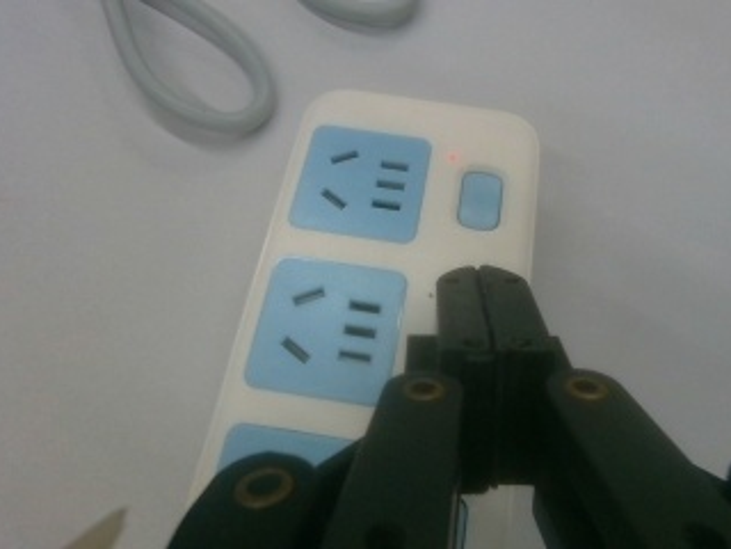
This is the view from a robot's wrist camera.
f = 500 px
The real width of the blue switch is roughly 1.1 centimetres.
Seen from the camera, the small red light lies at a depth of 14.2 centimetres.
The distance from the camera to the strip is 12.6 centimetres.
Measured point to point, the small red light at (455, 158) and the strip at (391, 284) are 4.2 centimetres apart.
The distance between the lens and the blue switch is 13.7 centimetres.
